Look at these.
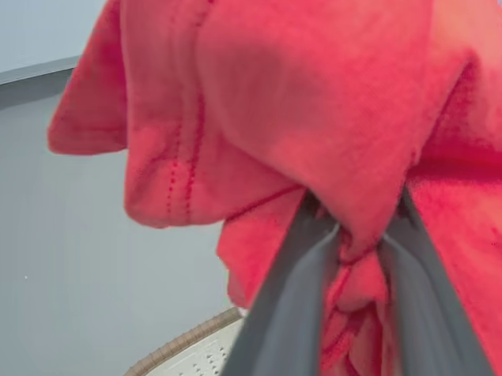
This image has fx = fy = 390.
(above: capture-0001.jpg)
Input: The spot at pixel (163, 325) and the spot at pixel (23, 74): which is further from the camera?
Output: spot at pixel (23, 74)
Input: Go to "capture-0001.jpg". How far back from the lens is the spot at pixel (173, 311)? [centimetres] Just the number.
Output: 51.5
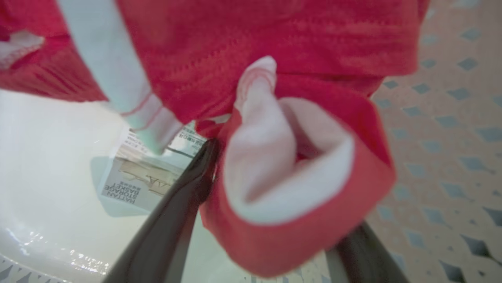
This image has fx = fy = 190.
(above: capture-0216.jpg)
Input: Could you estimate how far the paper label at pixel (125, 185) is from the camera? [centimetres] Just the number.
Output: 12.9
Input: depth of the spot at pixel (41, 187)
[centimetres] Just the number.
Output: 12.0
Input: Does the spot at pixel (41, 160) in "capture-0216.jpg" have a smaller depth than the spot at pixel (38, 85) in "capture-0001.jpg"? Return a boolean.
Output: true
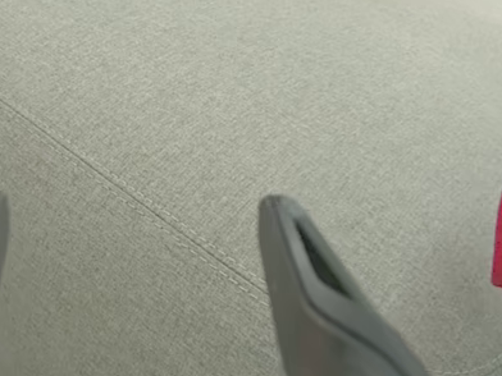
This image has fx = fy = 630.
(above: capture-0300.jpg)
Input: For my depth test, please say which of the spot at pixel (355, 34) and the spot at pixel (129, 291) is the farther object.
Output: spot at pixel (355, 34)
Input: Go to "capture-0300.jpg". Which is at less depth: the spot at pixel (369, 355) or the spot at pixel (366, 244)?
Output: spot at pixel (369, 355)
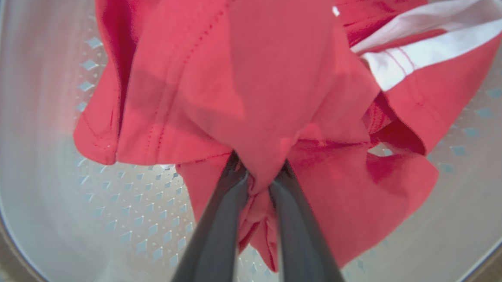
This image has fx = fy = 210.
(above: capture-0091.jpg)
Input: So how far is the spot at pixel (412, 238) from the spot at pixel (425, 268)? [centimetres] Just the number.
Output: 2.1
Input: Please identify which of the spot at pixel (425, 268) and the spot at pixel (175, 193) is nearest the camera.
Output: spot at pixel (425, 268)
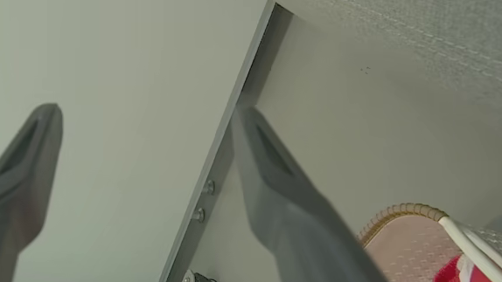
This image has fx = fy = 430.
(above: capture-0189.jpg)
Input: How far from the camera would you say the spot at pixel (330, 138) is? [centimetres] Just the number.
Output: 80.6
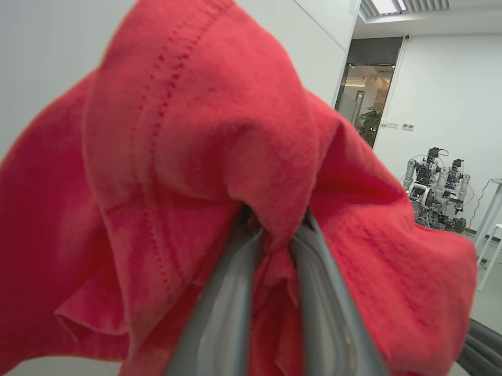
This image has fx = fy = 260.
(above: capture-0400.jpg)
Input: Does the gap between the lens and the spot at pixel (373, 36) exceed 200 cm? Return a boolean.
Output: true
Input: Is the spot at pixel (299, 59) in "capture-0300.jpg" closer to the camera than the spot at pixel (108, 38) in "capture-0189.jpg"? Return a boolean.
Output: true
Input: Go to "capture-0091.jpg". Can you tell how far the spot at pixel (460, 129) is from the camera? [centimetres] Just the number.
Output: 14.1
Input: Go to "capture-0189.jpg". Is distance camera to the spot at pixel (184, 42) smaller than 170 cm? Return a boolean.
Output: true
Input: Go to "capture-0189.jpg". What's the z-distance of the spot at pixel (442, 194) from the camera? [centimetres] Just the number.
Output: 62.3
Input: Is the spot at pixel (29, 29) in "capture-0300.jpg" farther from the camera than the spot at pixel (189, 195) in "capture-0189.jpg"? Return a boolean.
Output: false
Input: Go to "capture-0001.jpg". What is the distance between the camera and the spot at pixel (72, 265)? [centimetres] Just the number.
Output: 55.5
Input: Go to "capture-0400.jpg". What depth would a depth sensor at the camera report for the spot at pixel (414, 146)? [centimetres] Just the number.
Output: 340.9
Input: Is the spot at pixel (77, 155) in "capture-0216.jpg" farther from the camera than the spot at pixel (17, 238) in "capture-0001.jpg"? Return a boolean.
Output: false
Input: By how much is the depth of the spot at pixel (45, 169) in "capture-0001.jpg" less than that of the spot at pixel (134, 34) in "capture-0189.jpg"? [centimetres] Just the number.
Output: 17.0
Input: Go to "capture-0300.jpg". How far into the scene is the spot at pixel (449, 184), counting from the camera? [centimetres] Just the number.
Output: 42.8
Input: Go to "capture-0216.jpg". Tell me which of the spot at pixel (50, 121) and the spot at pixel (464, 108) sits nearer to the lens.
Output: spot at pixel (50, 121)
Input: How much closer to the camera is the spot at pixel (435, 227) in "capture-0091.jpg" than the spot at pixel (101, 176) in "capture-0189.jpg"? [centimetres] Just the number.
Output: 81.6
